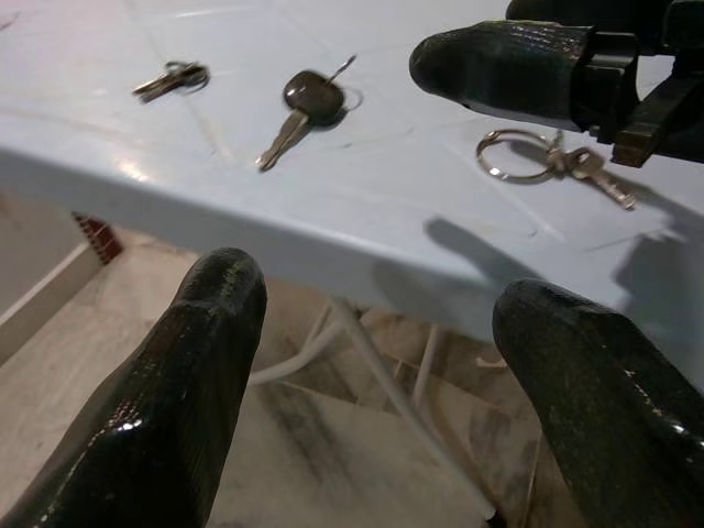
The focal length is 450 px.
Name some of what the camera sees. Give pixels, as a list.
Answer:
- silver key ring (516,154)

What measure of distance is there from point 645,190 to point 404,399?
581mm

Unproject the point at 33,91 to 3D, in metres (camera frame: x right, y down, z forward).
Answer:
(-0.208, -0.112, 0.294)

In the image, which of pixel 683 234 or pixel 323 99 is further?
pixel 323 99

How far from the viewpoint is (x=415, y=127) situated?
0.851 ft

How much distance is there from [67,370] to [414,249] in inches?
40.40

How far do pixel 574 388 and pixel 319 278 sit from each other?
0.15m

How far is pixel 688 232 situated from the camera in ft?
0.65

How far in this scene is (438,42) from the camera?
140 mm

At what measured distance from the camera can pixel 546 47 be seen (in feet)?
0.38

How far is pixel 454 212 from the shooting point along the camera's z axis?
21.2 centimetres

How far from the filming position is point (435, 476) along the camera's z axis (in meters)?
0.84

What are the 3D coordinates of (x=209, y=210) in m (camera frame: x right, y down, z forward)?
(-0.070, -0.026, 0.219)

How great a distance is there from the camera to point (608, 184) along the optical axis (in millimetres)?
221

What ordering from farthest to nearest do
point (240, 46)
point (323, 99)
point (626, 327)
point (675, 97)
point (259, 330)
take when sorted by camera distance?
point (240, 46), point (323, 99), point (675, 97), point (259, 330), point (626, 327)

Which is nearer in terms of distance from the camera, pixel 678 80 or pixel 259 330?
pixel 259 330

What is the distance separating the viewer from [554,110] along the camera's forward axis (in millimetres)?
120

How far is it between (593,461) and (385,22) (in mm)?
371
